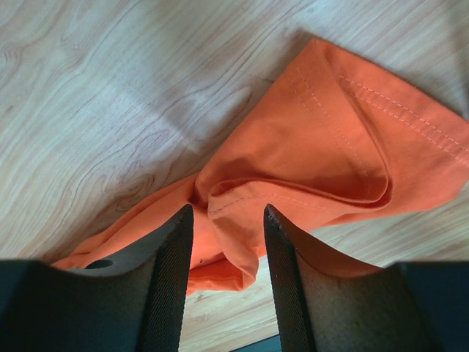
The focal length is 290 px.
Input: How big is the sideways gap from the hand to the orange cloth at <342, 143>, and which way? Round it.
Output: Right 0.06 metres.
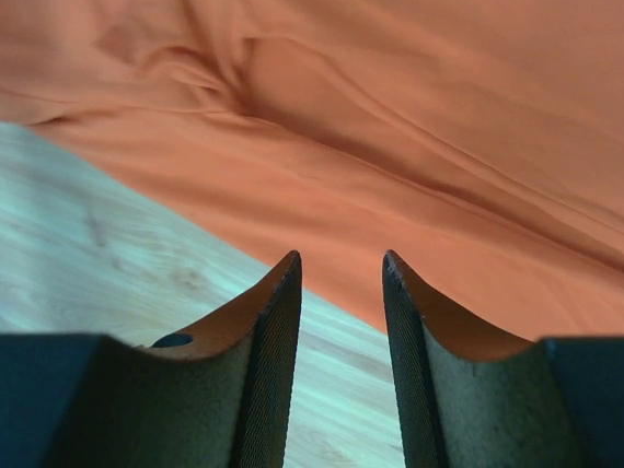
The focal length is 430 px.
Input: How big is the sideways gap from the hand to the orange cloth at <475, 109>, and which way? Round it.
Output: Right 0.06 metres.
